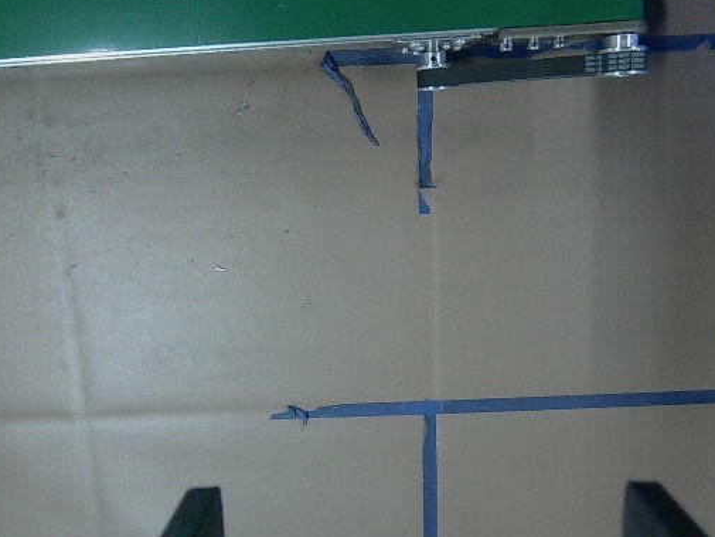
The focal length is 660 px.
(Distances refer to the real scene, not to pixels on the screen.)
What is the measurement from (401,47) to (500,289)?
0.17 meters

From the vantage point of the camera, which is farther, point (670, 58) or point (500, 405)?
point (500, 405)

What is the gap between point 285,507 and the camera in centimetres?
48.6

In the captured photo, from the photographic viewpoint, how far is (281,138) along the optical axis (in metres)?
0.43

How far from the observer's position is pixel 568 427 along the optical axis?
46.8cm

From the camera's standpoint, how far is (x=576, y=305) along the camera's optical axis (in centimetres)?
45.0

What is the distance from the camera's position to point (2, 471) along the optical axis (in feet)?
1.59

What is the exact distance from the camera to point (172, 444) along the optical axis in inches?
18.79

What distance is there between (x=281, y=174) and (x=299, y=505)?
0.24 meters

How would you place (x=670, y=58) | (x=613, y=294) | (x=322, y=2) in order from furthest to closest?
(x=613, y=294) > (x=670, y=58) > (x=322, y=2)

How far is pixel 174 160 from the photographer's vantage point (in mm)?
435

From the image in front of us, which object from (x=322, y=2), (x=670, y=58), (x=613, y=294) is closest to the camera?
(x=322, y=2)

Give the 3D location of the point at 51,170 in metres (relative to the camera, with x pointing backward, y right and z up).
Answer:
(-0.438, -0.202, 0.064)

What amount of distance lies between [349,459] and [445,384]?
89mm

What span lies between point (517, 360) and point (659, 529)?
0.34 m

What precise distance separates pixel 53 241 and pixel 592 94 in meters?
0.37

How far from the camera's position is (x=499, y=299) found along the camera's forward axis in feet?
1.48

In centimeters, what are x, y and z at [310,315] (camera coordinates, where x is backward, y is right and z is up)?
(-45.5, -3.2, -3.2)

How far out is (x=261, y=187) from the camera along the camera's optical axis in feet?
1.44

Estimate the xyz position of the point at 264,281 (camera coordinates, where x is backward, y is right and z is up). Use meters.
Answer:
(-0.451, -0.064, -0.009)

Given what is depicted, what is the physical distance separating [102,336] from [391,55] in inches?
10.75

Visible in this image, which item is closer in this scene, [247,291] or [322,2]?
[322,2]
